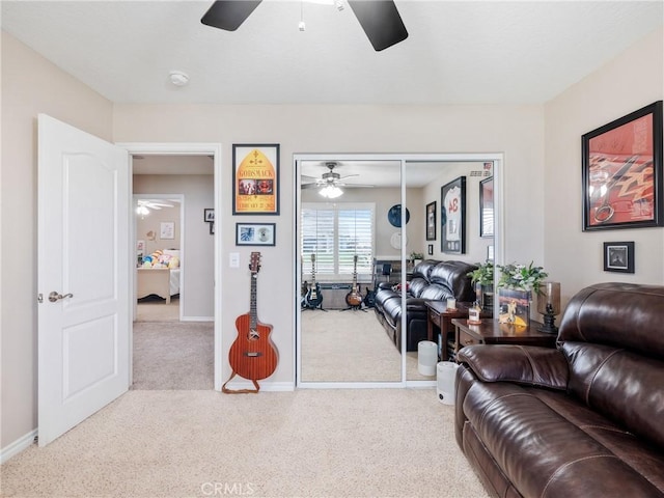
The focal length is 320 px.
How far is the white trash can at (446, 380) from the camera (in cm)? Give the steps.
Edge pixels: (448, 361), (443, 404)
True span ≈ 34.0 cm
Span in pixels = √((448 − 443)² + (404 − 361)²) = 43 px
Distance from the camera = focal length × true span / span in pixels = 320 × 34.0 / 43 = 253.0 cm
